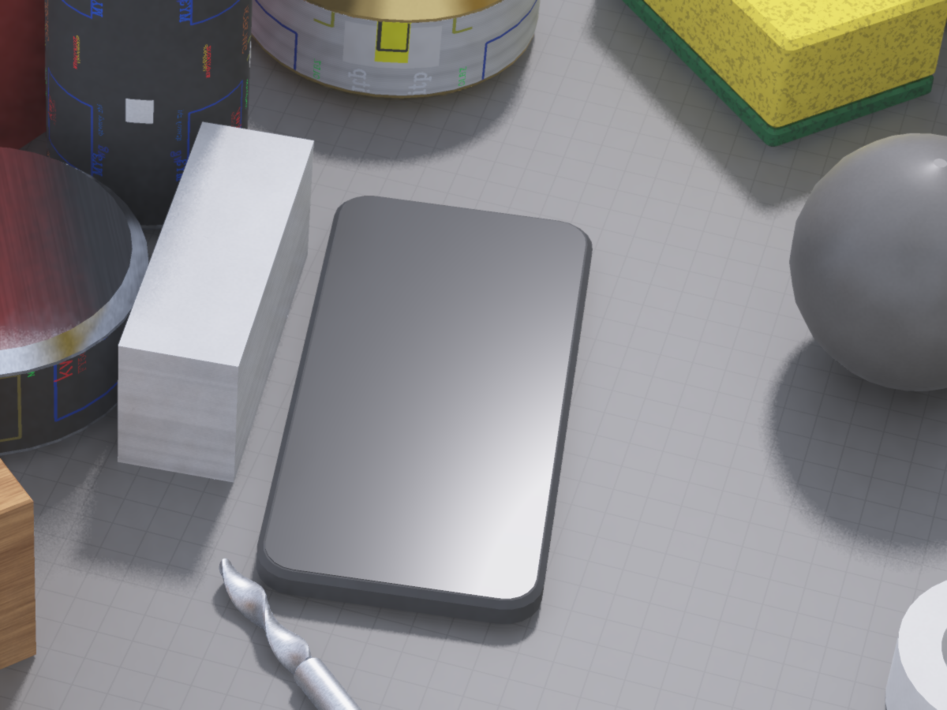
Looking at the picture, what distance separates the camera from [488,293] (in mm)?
882

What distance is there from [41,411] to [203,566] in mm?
56

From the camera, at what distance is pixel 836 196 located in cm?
85.0

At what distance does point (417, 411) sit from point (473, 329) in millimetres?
34

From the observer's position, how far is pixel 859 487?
2.795 feet

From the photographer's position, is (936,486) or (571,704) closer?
(571,704)

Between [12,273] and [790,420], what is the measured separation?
0.653 ft

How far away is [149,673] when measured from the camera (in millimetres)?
790

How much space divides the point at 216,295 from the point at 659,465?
119mm

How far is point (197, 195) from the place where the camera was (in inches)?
33.66

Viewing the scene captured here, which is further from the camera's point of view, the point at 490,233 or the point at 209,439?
the point at 490,233

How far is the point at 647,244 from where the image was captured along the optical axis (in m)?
0.914

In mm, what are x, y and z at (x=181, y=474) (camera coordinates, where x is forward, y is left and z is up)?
(838, 71, -29)

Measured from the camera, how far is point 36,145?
3.035 feet

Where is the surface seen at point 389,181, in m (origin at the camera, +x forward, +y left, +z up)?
(0.925, 0.023, 0.047)

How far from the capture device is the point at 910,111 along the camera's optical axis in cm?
96.4
